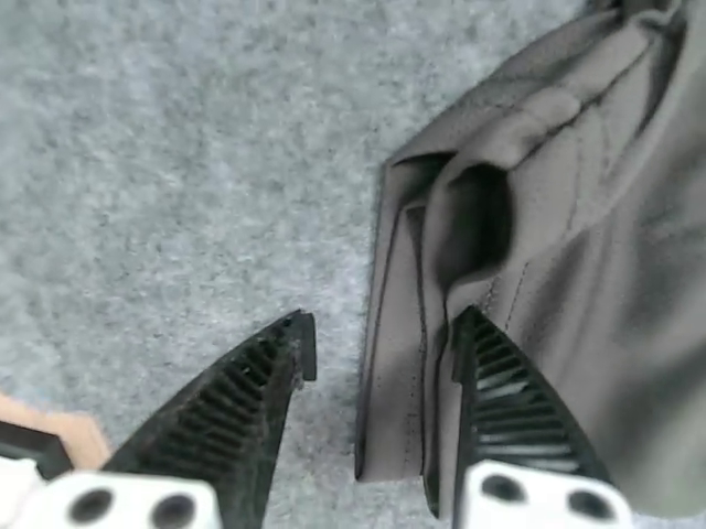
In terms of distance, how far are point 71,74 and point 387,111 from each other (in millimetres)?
62

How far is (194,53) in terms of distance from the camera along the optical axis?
0.097 meters

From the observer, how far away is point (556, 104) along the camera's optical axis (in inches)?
3.72

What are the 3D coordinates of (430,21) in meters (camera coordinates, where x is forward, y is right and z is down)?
(0.098, 0.016, -0.046)

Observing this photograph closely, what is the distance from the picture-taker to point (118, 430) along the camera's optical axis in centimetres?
13.3

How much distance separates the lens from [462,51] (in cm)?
10.0

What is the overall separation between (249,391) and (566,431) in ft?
0.193

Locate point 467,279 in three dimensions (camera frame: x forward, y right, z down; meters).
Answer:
(0.111, 0.027, 0.005)

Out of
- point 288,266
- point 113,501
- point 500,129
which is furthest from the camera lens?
point 288,266

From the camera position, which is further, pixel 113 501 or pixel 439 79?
pixel 439 79

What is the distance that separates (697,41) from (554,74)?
1.10 inches

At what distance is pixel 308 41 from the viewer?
0.320ft

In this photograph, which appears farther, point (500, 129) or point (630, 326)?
point (630, 326)

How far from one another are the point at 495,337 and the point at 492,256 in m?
0.018

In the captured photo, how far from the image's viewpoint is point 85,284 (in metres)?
0.115

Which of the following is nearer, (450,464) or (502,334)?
(502,334)

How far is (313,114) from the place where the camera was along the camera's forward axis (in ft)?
0.338

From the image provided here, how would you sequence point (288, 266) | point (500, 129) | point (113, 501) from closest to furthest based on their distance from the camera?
point (113, 501) → point (500, 129) → point (288, 266)

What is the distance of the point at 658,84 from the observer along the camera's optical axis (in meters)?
0.099

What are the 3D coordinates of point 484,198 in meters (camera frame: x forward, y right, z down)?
(0.105, 0.029, -0.012)

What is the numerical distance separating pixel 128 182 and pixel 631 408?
0.130 m

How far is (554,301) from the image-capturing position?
0.385 feet
